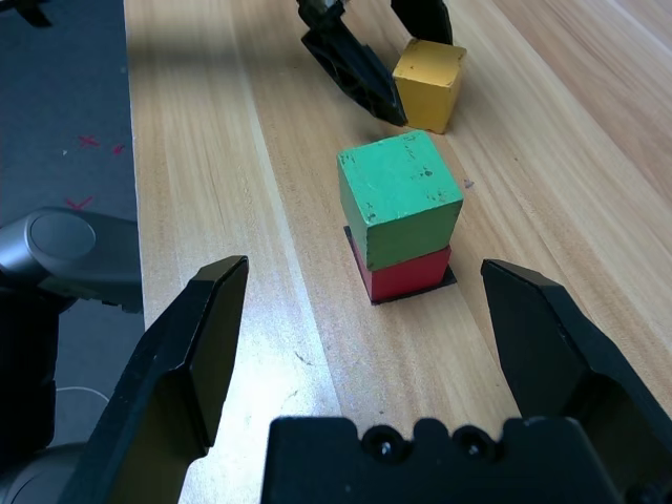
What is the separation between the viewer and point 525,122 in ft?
0.913

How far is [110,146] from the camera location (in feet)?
4.728

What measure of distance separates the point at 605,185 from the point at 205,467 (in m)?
0.271

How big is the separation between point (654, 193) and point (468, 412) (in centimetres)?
17.6

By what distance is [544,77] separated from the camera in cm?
29.9

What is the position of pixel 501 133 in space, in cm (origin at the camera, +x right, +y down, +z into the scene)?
(11.5, -7.9, 27.5)

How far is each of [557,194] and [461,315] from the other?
0.333ft

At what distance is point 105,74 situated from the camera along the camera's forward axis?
1.653 metres

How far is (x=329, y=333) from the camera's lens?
8.53 inches

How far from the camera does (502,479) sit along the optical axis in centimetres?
5.5

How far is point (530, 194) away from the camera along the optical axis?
24.9 centimetres

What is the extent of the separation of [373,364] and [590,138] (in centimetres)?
20.7

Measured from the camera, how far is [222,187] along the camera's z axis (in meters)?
0.270

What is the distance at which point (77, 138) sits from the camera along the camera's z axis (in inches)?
58.35

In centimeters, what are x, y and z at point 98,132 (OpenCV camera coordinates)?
(-83.9, -43.0, 148.4)

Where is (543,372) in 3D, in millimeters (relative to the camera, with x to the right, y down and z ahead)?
(49, 28, 94)

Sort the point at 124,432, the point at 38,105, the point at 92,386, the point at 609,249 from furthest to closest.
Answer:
1. the point at 38,105
2. the point at 92,386
3. the point at 609,249
4. the point at 124,432

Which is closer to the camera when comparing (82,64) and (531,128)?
(531,128)

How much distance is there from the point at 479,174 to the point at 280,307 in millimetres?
148

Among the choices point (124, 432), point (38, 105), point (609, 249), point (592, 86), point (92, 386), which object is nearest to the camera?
point (124, 432)

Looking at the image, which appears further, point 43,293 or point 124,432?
point 43,293

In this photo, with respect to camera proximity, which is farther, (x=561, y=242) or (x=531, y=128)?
(x=531, y=128)

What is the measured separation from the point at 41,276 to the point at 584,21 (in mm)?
520
